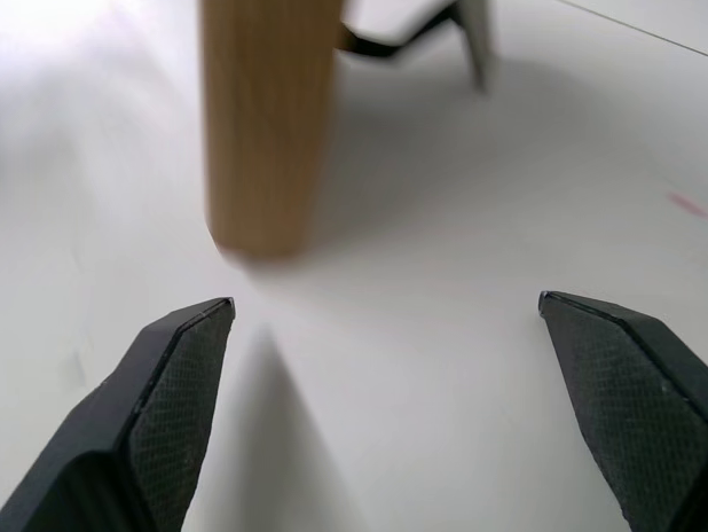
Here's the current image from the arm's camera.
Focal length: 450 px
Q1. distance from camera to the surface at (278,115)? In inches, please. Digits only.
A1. 3.9

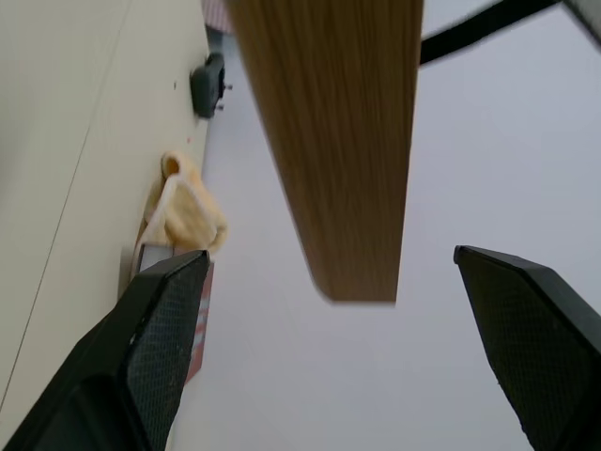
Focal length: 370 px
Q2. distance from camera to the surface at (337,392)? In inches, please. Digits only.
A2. 19.8

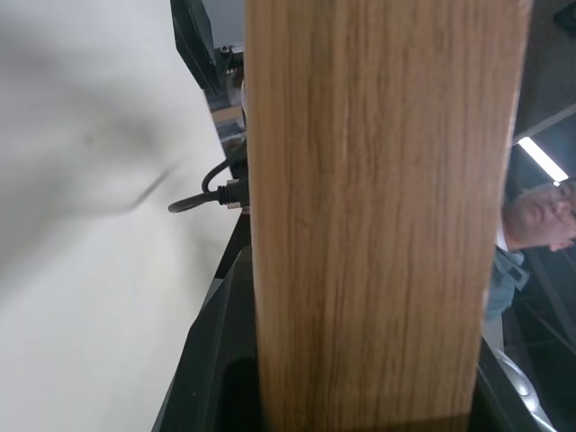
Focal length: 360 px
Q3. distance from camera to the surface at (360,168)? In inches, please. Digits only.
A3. 2.2

